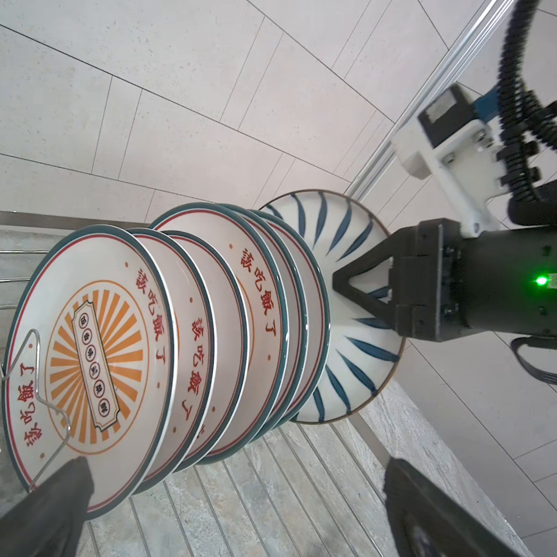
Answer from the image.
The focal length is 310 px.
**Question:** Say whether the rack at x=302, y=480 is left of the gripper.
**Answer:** No

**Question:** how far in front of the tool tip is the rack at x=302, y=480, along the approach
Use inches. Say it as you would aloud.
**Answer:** Seven inches

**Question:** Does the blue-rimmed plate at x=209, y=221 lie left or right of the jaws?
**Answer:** Left

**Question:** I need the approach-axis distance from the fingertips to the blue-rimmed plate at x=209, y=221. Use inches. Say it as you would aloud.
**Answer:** Seven inches

